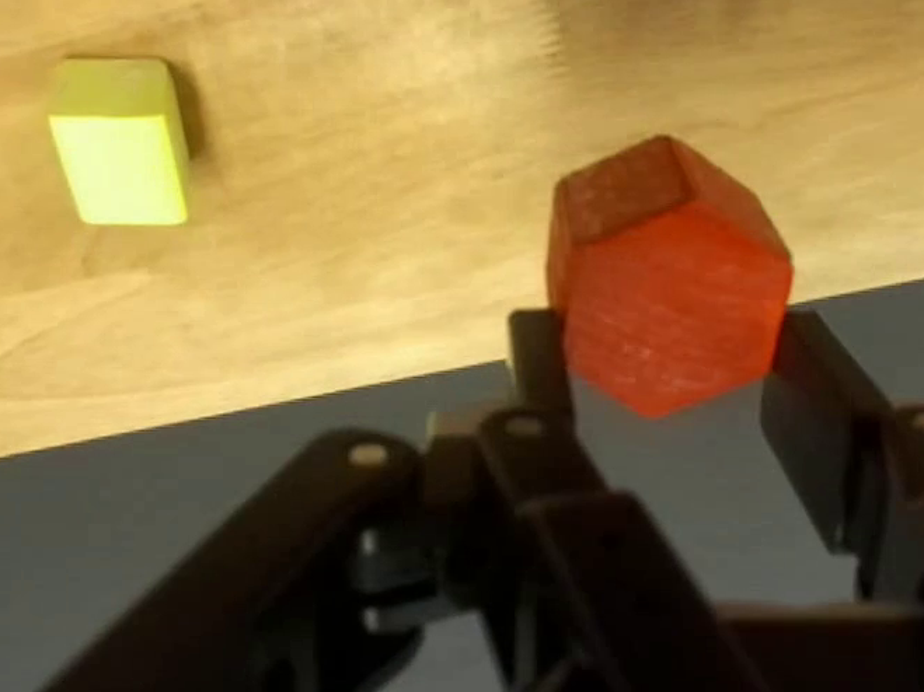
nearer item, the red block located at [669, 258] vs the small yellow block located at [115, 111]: red block
